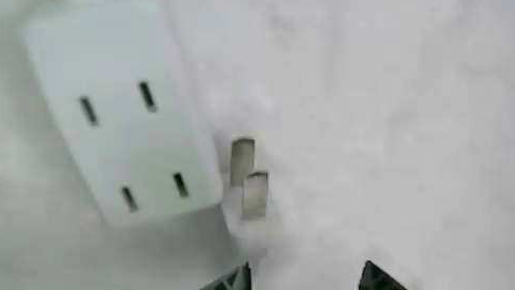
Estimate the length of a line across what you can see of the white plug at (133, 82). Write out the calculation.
True size ≈ 3.0 cm
Opposite edges: (52, 114), (181, 65)
Size in pixels = sqrt((181 - 52)^2 + (114 - 65)^2) = 138 px
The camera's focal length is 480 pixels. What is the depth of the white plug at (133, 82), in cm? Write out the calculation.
Distance from the camera = focal length * true size / size in pixels = 480 * 3.0 / 138 = 10.4 cm
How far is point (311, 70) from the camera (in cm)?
11.8
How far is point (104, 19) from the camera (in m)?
0.094
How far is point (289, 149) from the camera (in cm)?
13.1
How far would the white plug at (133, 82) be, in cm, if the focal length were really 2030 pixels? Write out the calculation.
Distance from the camera = focal length * true size / size in pixels = 2030 * 3.0 / 138 = 44.1 cm
